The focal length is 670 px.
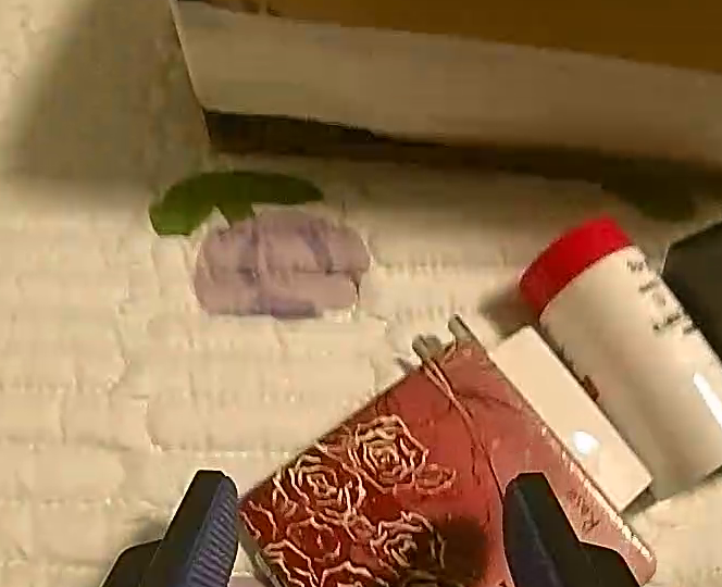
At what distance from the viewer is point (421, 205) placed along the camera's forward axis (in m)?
0.208

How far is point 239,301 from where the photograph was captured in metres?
0.181

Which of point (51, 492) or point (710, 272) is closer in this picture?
point (51, 492)

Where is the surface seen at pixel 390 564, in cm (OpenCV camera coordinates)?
(0.6, 5.6, 13.1)

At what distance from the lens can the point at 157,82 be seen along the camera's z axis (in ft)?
0.761

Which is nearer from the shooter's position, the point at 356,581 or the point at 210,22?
the point at 356,581

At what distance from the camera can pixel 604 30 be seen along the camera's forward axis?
15.1 centimetres

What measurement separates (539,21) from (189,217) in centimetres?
11.4

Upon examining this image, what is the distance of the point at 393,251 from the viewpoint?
198mm

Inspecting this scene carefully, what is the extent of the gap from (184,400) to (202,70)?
0.302ft

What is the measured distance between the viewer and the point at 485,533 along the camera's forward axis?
0.433 ft

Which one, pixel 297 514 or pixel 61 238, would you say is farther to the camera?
pixel 61 238

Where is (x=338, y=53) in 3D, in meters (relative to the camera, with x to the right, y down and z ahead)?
(-0.006, -0.062, 0.167)

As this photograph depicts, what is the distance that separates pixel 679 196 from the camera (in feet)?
0.709

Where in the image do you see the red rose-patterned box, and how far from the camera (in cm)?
(393, 553), 13.2 cm

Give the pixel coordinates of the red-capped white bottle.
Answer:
(640, 357)

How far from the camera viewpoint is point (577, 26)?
0.151 meters

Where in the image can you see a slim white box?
(570, 422)

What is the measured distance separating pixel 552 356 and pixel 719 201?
0.104 meters

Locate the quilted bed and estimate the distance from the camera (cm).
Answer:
(12, 338), 15.9 cm

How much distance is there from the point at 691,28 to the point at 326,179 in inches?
4.67
